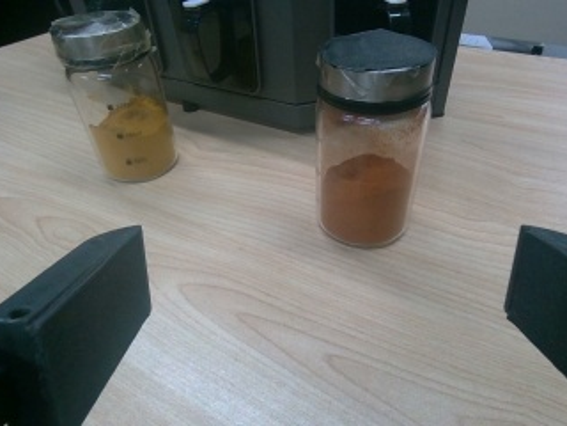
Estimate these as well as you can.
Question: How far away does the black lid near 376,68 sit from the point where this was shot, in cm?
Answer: The black lid near 376,68 sits about 18.9 cm away.

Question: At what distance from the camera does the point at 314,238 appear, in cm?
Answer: Its depth is about 27.1 cm.

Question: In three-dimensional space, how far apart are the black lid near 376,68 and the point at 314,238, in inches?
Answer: It's about 4.9 in.

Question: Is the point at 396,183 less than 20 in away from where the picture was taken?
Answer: Yes.

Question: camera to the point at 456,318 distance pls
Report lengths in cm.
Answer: 21.7 cm, roughly.

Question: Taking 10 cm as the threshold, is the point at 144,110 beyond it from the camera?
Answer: Yes.

